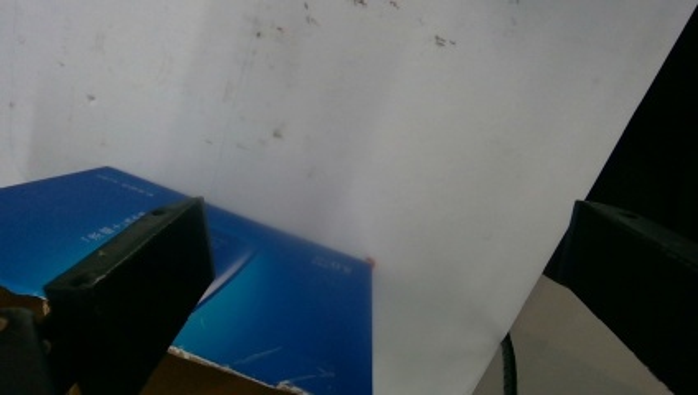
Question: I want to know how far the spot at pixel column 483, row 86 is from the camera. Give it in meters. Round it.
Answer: 0.27 meters

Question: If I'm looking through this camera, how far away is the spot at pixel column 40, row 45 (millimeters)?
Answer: 279 millimeters

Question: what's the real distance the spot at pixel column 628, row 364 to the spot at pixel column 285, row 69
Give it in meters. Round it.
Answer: 1.33 meters

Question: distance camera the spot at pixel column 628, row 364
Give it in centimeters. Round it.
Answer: 107 centimeters

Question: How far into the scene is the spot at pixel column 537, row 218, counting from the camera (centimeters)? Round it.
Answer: 30 centimeters

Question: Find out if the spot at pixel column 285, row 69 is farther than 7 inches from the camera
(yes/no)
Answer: yes

